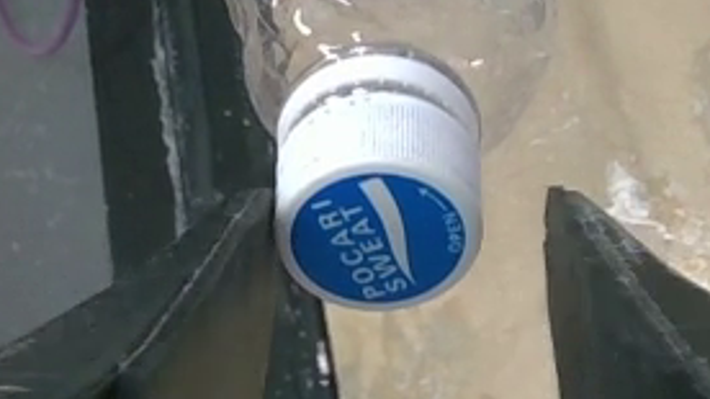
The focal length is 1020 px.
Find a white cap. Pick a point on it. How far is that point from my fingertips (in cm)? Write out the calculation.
Where the fingertips would meet: pixel (409, 212), depth ≈ 14.9 cm
White cap: pixel (379, 217), depth ≈ 13.7 cm
Forward = object depth - fingertip depth = 13.7 - 14.9 = -1.2 cm
Right of the fingertips ≈ -0.4 cm
Down from the fingertips ≈ -0.1 cm
Straight-line distance = √(forward² + right² + down²) = √((-1.2)² + (-0.4)² + (-0.1)²) = 1.3 cm
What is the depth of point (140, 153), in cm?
48.4
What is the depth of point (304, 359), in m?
0.424
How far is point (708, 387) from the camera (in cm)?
7.6
